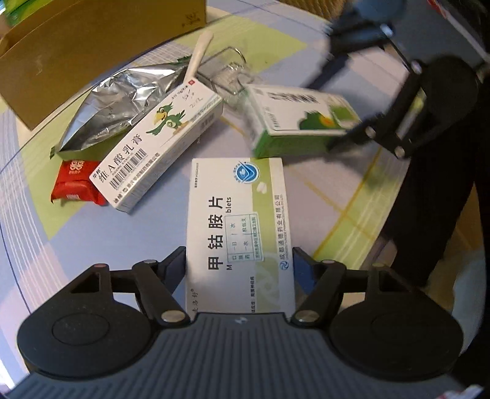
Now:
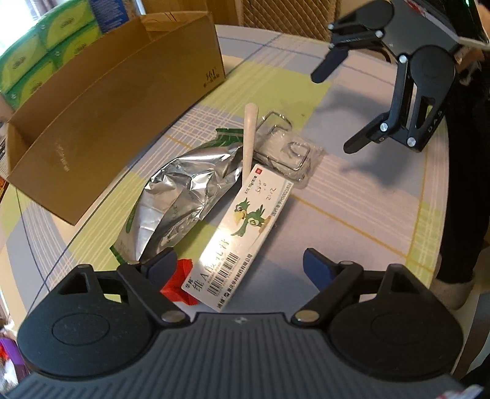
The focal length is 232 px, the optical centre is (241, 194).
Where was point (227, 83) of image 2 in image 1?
[206, 28]
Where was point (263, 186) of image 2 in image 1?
[191, 95]
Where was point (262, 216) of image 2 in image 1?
[181, 120]
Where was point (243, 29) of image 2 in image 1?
out of view
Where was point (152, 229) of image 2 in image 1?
[84, 121]
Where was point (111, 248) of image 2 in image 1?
[52, 147]
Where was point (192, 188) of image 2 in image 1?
[134, 98]
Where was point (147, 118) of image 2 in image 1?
[119, 42]
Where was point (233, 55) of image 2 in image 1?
[220, 8]
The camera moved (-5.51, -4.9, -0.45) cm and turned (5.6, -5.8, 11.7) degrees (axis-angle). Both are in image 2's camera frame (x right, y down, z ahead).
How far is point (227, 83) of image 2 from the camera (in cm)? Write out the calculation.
Same point in image 1: (206, 28)
Lens distortion: too large to triangulate
Estimated depth ≈ 34.7 cm
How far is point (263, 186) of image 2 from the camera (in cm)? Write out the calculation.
Same point in image 1: (191, 95)
Lens distortion: too large to triangulate
Estimated depth ≈ 19.1 cm
